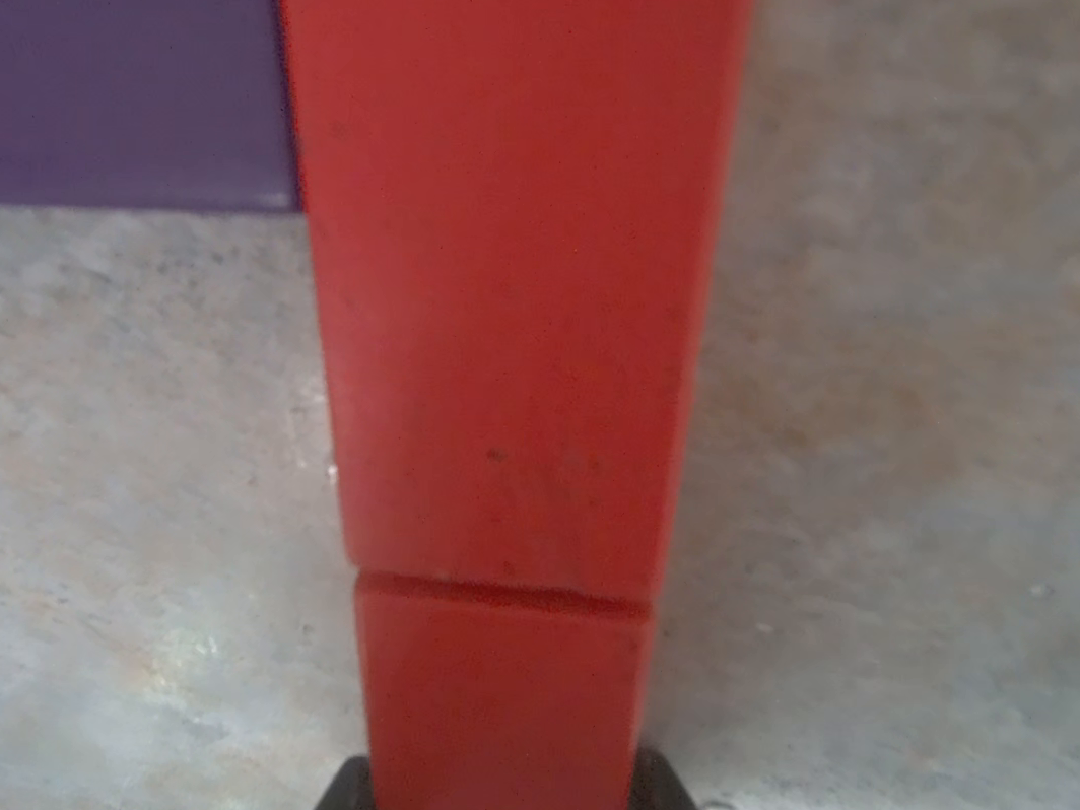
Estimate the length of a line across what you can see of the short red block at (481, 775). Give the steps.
True span ≈ 2.9 cm
Edges: (373, 760), (625, 797)
Span in the image = sqrt((625 - 373)^2 + (797 - 760)^2) = 255 px
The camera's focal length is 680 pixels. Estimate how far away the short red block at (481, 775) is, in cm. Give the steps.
Distance = focal length * true span / span in the image = 680 * 2.9 / 255 = 7.7 cm
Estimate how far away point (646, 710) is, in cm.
9.1
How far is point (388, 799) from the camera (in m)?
0.082
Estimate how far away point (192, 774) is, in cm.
11.3
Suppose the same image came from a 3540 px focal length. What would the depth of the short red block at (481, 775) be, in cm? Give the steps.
Distance = focal length * true span / span in the image = 3540 * 2.9 / 255 = 40.3 cm
